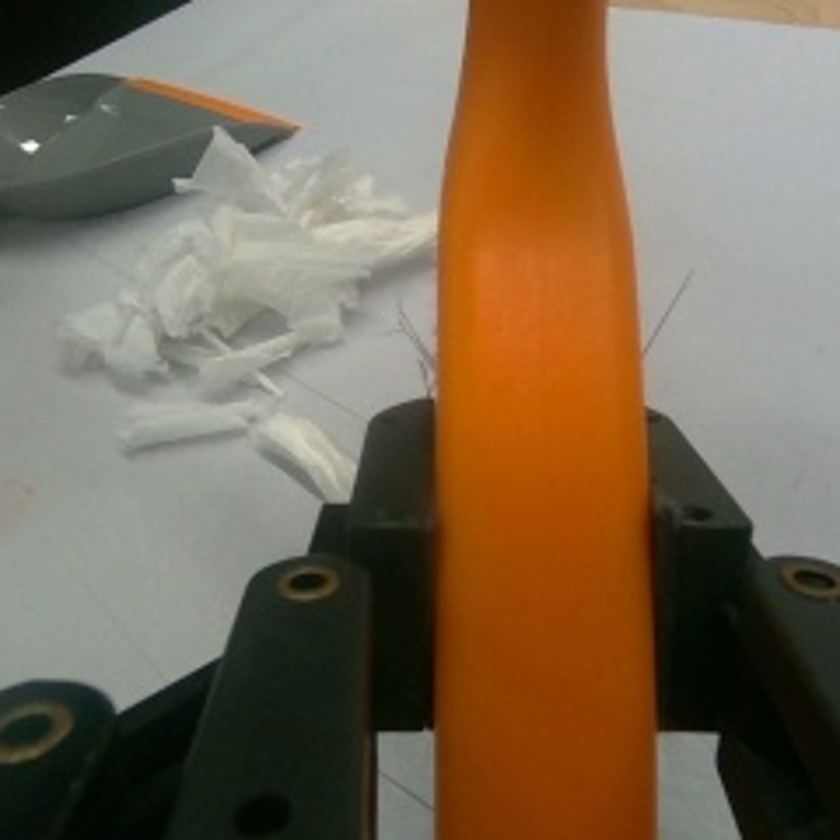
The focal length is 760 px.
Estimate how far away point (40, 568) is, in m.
0.23
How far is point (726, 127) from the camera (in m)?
0.32
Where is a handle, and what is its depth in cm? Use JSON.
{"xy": [544, 708], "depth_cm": 7.2}
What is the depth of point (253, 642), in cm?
6.2
